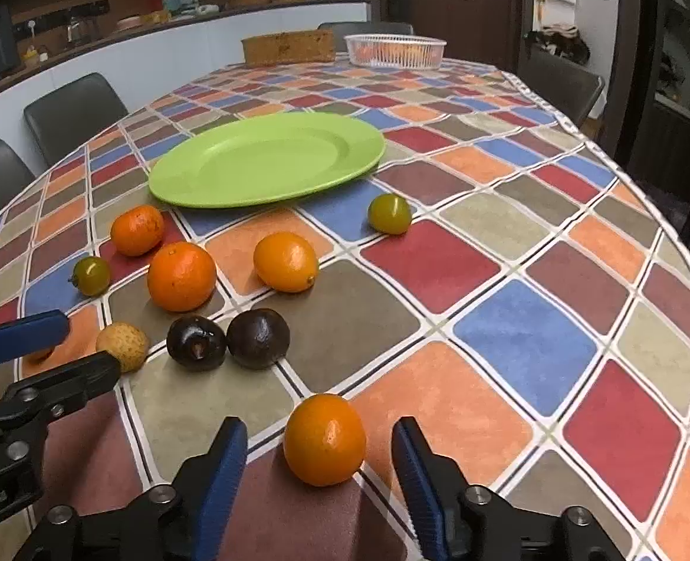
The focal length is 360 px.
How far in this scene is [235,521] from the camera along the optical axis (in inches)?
4.29

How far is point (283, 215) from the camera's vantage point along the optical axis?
0.850ft

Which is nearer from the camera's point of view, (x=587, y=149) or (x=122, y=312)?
(x=122, y=312)

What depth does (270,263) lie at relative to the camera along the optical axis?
0.606 feet

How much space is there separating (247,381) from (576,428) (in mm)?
155

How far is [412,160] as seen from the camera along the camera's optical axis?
12.94 inches

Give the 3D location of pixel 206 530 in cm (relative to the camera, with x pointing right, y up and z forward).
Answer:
(-3.1, -5.5, 6.3)

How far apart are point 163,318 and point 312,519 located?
0.14 m

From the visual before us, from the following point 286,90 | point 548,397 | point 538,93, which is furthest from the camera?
point 538,93

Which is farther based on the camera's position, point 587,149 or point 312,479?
point 587,149

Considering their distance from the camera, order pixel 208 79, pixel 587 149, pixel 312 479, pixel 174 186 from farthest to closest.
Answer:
1. pixel 208 79
2. pixel 587 149
3. pixel 174 186
4. pixel 312 479

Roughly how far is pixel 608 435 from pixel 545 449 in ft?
0.13

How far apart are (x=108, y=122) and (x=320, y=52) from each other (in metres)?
0.73

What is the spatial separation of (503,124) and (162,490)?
53.5cm

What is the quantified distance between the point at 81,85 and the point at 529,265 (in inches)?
52.86

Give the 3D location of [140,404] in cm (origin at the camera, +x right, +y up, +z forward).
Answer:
(-9.7, -5.7, 14.5)

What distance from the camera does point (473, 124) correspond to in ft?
1.42

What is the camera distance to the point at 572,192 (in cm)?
30.3

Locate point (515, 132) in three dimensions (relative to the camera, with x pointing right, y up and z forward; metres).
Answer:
(0.230, 0.204, 0.424)

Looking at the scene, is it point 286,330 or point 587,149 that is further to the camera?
point 587,149

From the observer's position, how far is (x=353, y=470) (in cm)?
11.3

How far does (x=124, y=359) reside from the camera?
0.490 ft

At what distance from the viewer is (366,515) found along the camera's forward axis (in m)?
0.11
